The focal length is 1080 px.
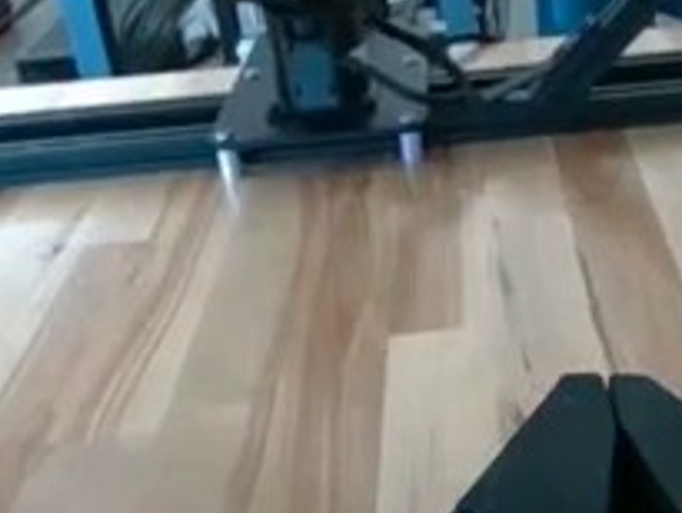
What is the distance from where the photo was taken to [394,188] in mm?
604

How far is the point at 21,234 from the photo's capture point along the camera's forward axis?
620mm

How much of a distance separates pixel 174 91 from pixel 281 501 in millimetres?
454

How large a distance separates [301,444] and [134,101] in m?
0.438

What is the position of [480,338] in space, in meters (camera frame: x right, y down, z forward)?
(0.060, 0.035, 0.458)

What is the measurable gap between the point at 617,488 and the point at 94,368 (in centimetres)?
42.6

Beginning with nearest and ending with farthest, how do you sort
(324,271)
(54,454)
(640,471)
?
(640,471), (54,454), (324,271)

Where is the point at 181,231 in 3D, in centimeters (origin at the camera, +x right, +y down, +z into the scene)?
(-8.2, -1.3, 59.5)

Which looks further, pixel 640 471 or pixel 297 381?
pixel 297 381

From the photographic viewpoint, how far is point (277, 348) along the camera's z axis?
47.8cm

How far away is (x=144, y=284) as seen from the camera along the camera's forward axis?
0.547m

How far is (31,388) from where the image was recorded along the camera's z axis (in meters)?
0.480

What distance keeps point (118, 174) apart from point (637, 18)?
0.323m

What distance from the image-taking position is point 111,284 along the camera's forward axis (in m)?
0.553

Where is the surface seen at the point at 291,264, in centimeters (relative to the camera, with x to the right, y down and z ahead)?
(-2.2, 0.4, 54.2)

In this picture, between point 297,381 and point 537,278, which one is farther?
point 537,278

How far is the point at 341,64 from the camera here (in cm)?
63.8

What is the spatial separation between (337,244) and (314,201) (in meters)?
0.060

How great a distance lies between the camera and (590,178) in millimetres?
581

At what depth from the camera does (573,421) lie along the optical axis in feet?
0.297

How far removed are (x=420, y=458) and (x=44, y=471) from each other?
143 mm

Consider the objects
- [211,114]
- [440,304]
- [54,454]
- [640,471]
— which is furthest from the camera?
[211,114]

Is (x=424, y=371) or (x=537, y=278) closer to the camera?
(x=424, y=371)
